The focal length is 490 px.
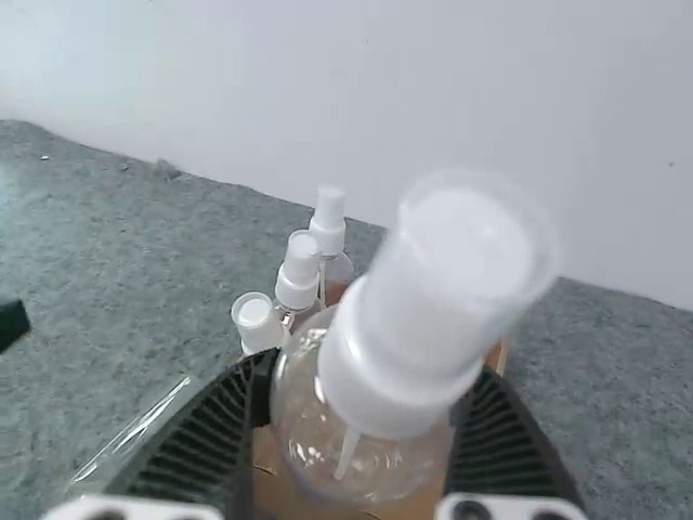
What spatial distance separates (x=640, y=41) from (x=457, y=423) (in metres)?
0.422

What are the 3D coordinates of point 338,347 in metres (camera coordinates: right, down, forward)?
(-0.004, 0.018, 0.100)

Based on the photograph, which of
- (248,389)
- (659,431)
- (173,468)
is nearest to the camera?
(173,468)

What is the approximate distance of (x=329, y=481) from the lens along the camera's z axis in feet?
0.364

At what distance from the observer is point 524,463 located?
0.286 ft

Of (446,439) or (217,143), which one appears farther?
(217,143)

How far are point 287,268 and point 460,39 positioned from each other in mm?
298

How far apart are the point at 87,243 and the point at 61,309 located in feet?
0.327

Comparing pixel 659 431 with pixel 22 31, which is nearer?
pixel 659 431

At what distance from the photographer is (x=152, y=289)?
0.449 metres

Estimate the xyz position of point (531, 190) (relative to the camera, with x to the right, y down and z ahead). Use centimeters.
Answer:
(18.2, -7.4, 51.0)

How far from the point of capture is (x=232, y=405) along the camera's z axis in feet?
0.340

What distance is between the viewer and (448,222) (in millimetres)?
78

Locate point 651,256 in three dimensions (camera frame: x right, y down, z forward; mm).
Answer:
(308, -5, 513)

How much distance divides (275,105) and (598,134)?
1.079ft

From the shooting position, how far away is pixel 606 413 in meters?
0.415

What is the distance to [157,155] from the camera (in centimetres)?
62.8

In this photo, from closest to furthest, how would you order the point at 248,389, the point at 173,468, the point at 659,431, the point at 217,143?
the point at 173,468 → the point at 248,389 → the point at 659,431 → the point at 217,143

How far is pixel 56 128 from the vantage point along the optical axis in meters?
0.652

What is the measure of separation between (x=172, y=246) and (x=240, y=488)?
1.496 feet

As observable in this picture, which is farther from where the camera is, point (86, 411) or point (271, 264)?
point (271, 264)

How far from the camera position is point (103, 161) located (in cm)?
63.8

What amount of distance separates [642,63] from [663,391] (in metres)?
0.286
